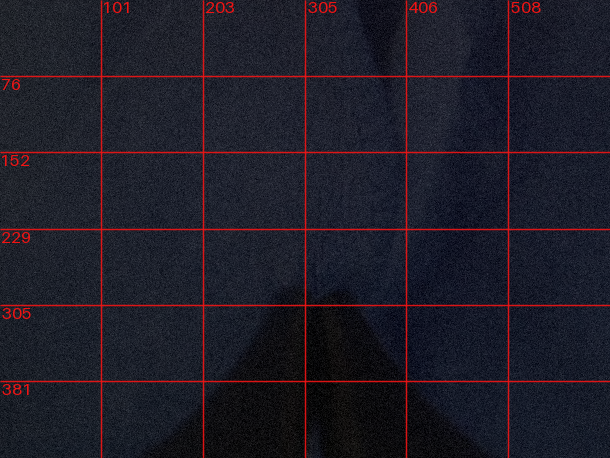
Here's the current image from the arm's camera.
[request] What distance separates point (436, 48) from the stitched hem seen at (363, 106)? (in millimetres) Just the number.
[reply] 20
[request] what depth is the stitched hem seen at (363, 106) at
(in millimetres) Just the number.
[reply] 137
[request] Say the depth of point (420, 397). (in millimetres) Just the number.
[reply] 83
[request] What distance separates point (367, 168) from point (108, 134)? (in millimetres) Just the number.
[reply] 79
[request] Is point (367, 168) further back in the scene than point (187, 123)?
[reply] no
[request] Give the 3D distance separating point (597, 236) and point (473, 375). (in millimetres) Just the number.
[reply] 40
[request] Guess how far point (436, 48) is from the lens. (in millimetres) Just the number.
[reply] 131
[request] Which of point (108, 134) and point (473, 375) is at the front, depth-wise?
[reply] point (473, 375)
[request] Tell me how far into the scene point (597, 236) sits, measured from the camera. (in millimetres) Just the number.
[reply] 126
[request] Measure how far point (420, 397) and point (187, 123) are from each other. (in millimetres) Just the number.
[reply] 104
